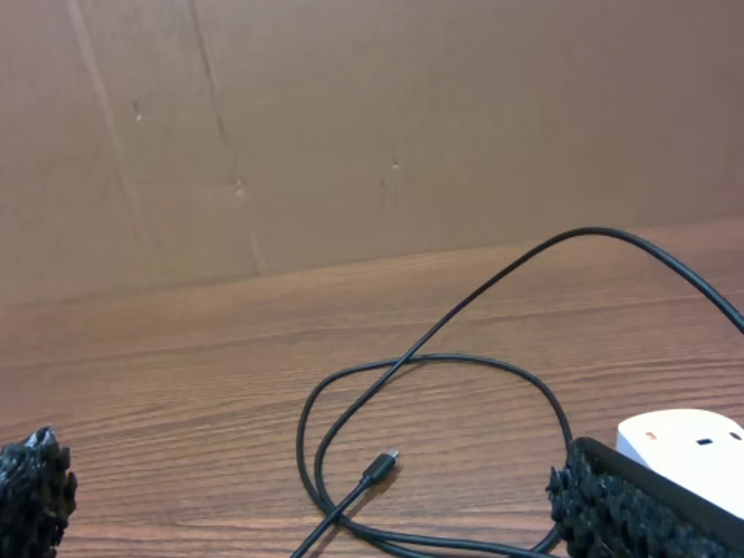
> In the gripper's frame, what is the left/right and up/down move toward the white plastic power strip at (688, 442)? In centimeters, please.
right: 20.2 cm and down: 12.6 cm
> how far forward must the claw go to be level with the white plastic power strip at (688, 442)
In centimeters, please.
14.2 cm
